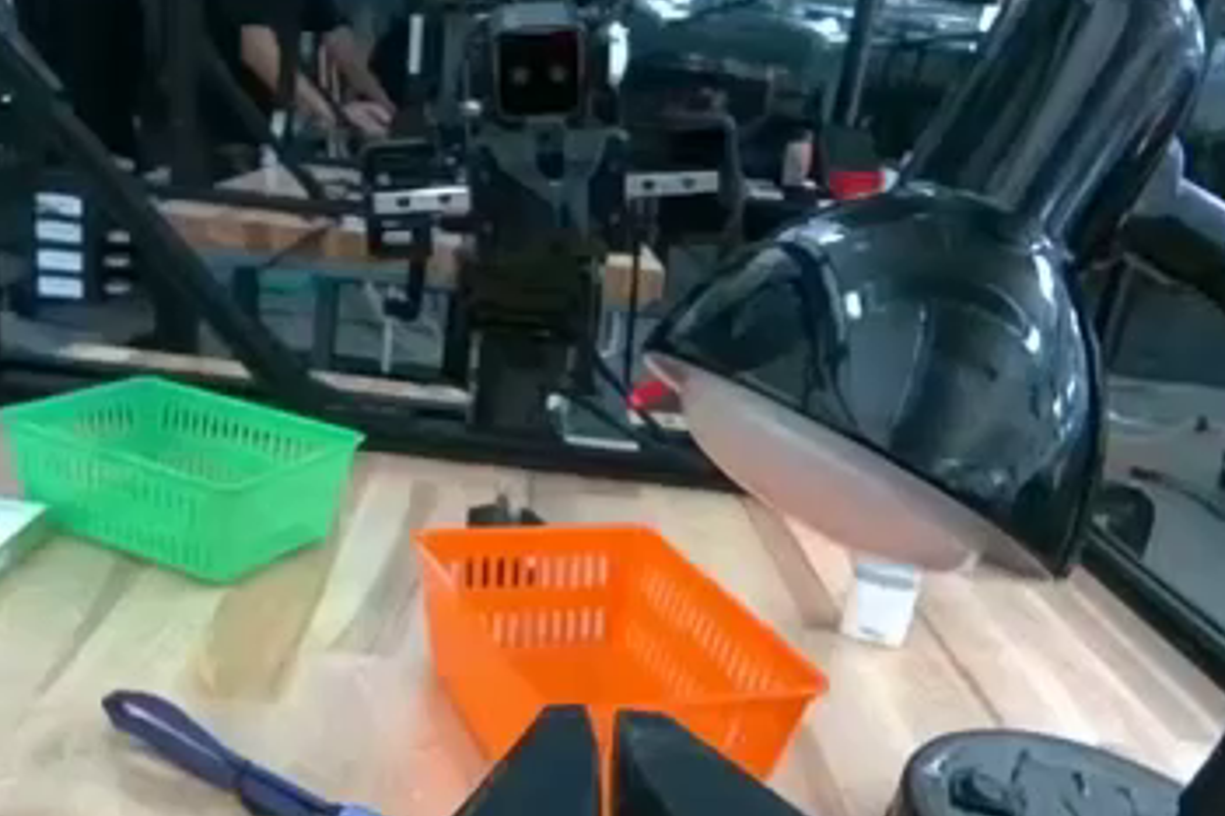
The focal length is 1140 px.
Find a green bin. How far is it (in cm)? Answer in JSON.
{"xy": [215, 488], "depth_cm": 50.6}
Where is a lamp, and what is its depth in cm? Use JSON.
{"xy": [876, 355], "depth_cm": 27.8}
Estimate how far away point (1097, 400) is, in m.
0.287
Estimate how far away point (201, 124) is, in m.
1.755
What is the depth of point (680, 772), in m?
0.088
